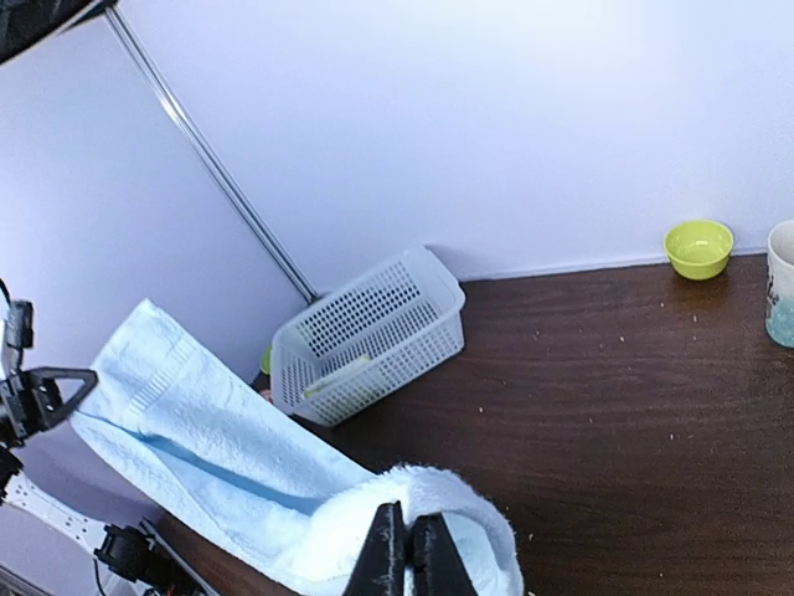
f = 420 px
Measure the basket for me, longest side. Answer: Roughly 13.7 inches.
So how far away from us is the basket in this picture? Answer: Roughly 32.4 inches.
